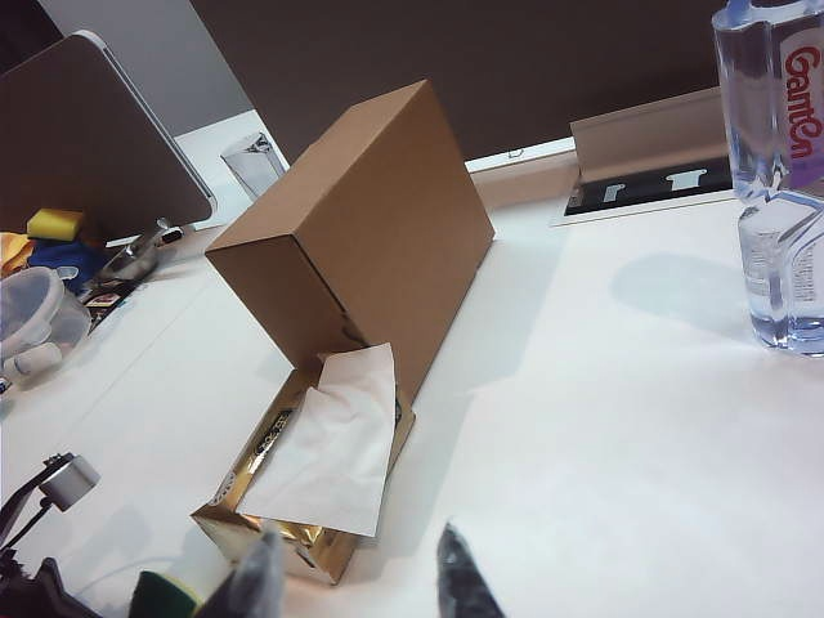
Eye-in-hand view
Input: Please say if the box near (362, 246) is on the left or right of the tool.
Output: Left
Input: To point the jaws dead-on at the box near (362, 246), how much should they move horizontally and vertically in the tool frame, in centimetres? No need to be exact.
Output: 4 cm to the left, 10 cm down
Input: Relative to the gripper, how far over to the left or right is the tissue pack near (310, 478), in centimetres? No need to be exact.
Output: 6 cm to the left
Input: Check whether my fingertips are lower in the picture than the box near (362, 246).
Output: Yes
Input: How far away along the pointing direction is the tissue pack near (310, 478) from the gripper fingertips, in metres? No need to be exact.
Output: 0.19 m
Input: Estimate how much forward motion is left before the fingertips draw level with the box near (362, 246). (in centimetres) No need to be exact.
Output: 32 cm
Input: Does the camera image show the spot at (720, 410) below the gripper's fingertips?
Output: No
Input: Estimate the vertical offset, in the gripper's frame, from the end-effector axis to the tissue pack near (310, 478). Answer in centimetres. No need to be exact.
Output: 20 cm down
